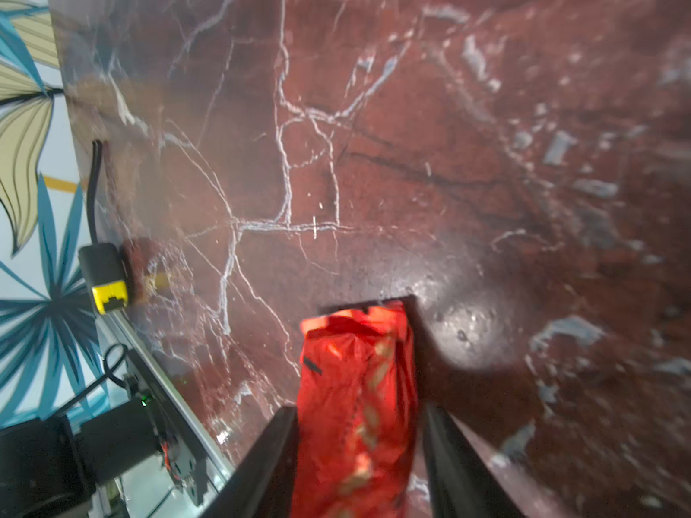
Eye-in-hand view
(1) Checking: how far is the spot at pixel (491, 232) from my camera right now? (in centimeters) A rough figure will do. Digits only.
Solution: 8
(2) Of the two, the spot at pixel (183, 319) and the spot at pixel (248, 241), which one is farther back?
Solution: spot at pixel (183, 319)
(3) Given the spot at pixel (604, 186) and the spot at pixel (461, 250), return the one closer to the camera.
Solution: spot at pixel (604, 186)
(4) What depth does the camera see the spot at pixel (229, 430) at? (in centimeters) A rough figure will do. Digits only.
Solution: 24
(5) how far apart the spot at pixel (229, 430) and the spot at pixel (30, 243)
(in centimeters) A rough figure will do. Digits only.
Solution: 46
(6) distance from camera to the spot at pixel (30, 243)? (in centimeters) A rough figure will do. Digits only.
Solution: 46
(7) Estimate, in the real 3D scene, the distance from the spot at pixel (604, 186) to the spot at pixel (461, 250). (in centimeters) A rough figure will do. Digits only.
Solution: 4
